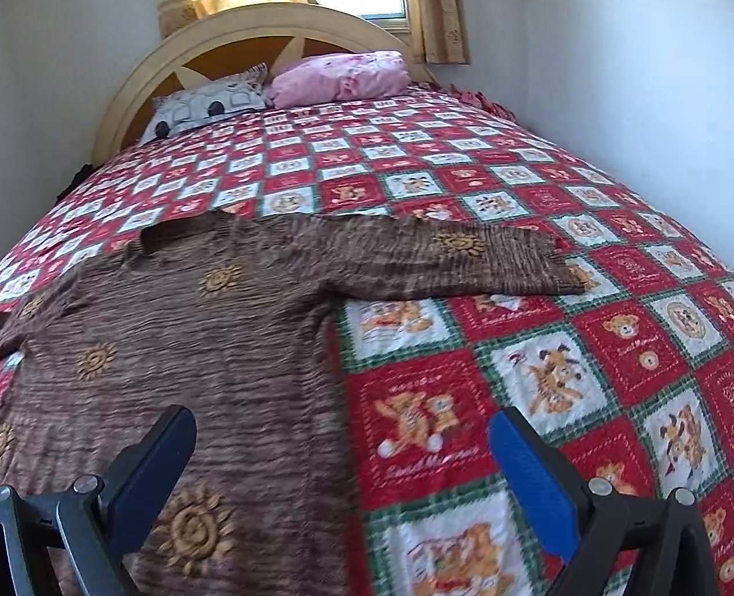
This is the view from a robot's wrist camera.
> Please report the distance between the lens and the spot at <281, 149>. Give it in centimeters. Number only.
77.2
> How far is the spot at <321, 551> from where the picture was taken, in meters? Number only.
0.157
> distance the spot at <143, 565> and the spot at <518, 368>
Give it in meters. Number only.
0.290
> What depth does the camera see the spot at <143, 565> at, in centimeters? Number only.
13.8
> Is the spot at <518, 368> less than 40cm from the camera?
yes
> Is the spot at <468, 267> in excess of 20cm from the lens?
yes
